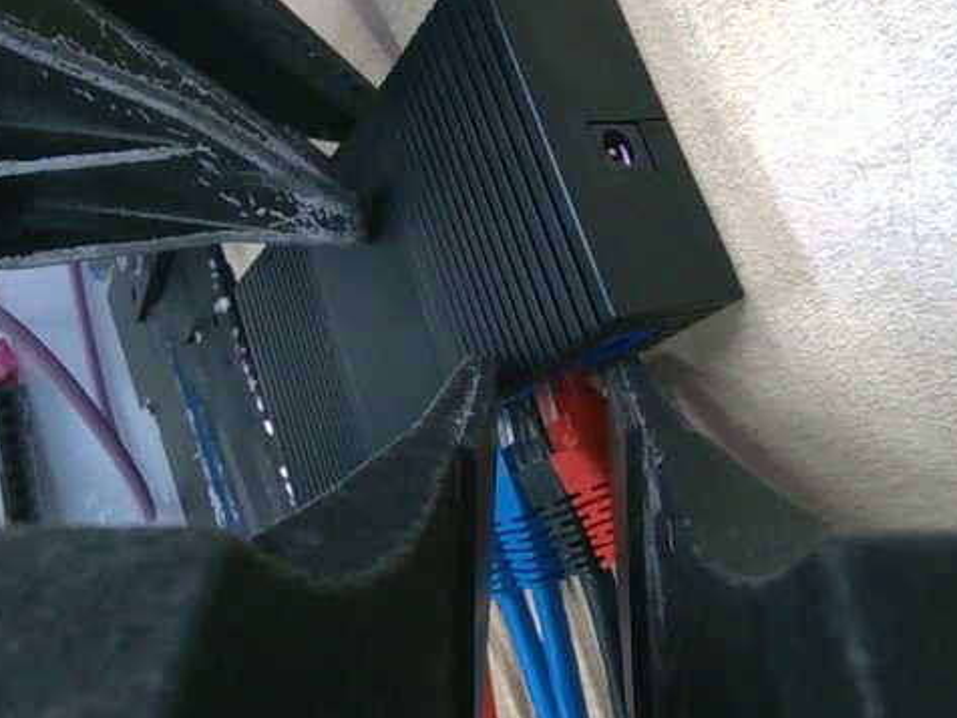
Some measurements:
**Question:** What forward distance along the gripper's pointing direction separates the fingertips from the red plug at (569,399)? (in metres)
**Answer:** 0.007 metres along the approach axis.

